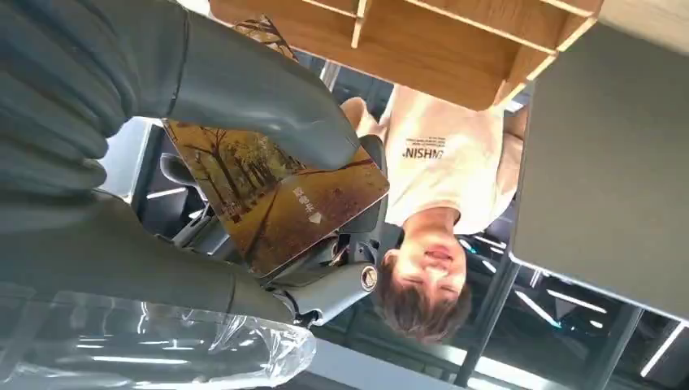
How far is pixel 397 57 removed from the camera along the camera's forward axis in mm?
233

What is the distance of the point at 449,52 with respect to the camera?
9.15 inches

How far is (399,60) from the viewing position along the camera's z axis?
0.23m

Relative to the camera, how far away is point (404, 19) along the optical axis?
0.752 feet

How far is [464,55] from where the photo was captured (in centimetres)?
23.2

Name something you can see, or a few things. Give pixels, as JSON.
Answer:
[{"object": "autumn-print card", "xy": [273, 200]}]
